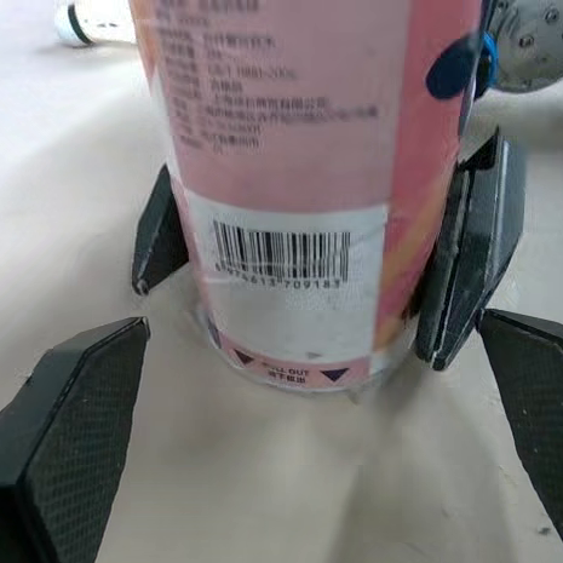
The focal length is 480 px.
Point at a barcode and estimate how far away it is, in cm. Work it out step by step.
Location: (279, 254)
Endpoints: (217, 247), (347, 258)
Size in pixels = √((347 - 217)² + (258 - 247)²) = 130 px
Actual size ≈ 2.4 cm
Distance from the camera = focal length × actual size / size in pixels = 480 × 2.4 / 130 = 8.9 cm
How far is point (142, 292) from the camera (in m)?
0.123
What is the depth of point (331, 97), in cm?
6.6
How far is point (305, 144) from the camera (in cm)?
7.1
